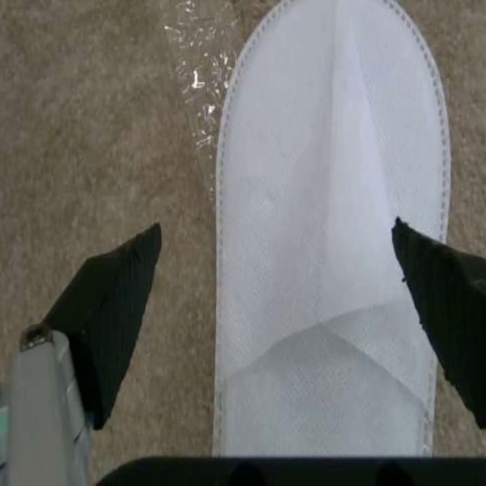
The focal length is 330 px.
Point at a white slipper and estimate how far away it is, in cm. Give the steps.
Pixel: (334, 146)
Opposite edges: (217, 226), (445, 229)
Size in the image = √((445 − 217)² + (229 − 226)²) = 228 px
Actual size ≈ 11.1 cm
Depth = focal length × actual size / size in the image = 330 × 11.1 / 228 = 16.1 cm
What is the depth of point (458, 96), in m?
0.170
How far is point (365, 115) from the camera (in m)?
0.165
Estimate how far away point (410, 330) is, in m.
0.147
